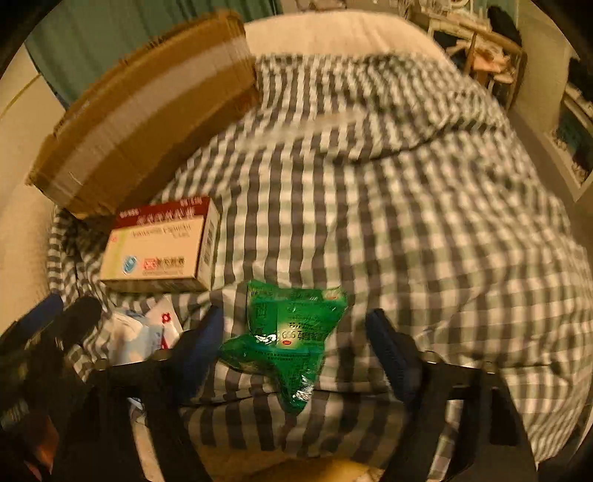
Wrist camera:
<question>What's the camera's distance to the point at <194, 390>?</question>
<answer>It's 2.9 in away.</answer>
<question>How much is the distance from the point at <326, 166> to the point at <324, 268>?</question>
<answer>Looks like 3.9 in.</answer>
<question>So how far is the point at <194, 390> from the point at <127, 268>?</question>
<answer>About 4.8 in.</answer>
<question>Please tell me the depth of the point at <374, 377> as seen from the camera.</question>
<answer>About 4.2 in from the camera.</answer>
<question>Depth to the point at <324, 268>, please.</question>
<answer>It's 6.1 in away.</answer>
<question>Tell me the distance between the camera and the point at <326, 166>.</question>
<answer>About 7.8 in.</answer>
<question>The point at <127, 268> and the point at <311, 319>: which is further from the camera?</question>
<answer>The point at <127, 268> sits farther back.</answer>
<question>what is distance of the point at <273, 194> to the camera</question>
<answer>It's 7.4 in away.</answer>
